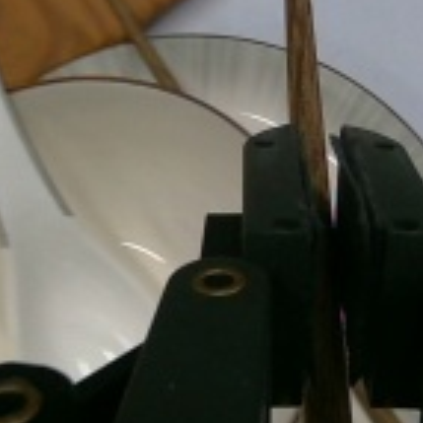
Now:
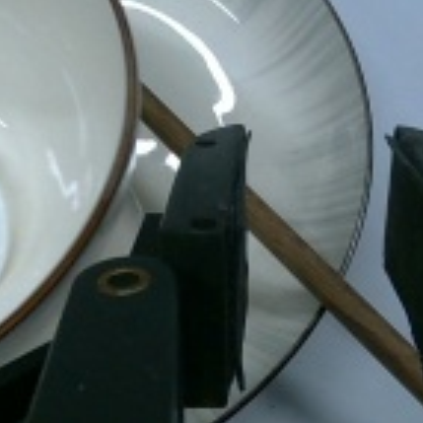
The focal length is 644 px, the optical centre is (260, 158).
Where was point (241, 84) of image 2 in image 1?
hidden
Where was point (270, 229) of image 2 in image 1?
[385, 422]
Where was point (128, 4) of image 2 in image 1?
hidden
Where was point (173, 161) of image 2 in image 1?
hidden
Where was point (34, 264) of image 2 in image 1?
hidden
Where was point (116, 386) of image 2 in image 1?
on the gripper
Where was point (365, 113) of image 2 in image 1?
out of view
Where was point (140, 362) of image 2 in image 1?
on the gripper
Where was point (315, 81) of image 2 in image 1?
out of view
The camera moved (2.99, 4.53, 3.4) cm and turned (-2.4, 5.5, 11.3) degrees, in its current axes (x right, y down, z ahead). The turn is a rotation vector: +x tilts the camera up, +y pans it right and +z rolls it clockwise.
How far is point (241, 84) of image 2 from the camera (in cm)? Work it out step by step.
Match in image 1: hidden, so can't triangulate
Estimated depth ≈ 19.7 cm
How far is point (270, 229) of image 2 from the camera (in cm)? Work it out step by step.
Match in image 1: (385, 422)
Lens distortion: small
Without the rotation = (385, 422) rotated by (2.4, -5.5, -11.3) degrees = (366, 364)
Disparity in y = 364 - 229 = 135 px
Pixels from centre = 364 - 158 = 206 px
Depth = (focal length · move down - pixels from centre · move ahead) / disparity = (644 · 4.53 - 206 · 3.4) / 135 = (2917.32 - 700.4) / 135 = 2216.92 / 135 = 16.4 cm
